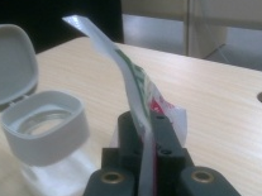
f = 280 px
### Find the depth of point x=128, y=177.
70 mm.

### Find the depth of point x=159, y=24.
2856 mm.

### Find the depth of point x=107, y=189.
64 mm.

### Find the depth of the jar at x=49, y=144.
242 mm.

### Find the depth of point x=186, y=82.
510 mm.

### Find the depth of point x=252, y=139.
364 mm.

